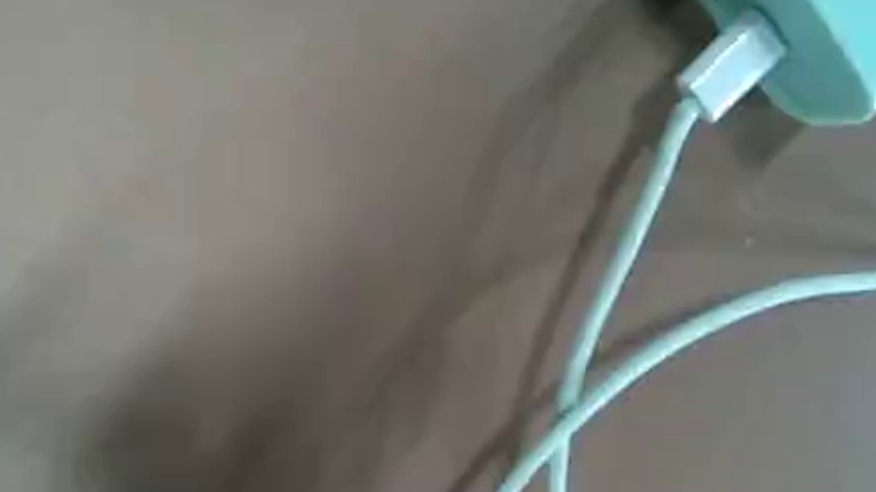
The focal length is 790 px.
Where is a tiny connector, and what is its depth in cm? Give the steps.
Pixel: (727, 71)
Endpoints: (695, 102), (771, 26)
Span in the image = sqrt((771 - 695)**2 + (102 - 26)**2) = 107 px
Physical span ~ 1.7 cm
Distance from the camera = focal length * physical span / span in the image = 790 * 1.7 / 107 = 12.6 cm
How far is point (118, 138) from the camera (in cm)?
12.8
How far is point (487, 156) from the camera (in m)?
0.140
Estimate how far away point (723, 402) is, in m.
0.164
